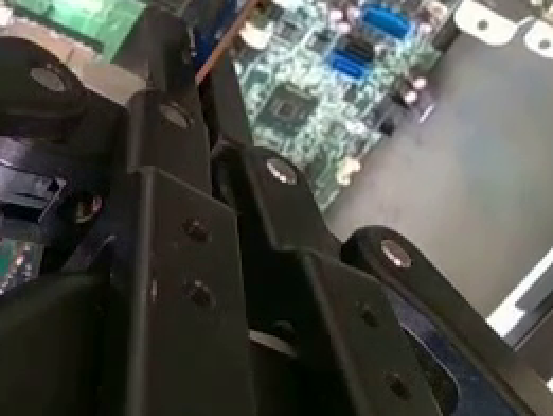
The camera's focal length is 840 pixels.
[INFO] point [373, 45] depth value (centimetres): 37.5
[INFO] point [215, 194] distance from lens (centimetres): 12.1
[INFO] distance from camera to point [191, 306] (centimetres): 8.1
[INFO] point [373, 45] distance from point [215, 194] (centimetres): 26.9
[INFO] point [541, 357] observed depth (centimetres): 27.3
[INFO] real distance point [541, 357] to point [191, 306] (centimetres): 21.2
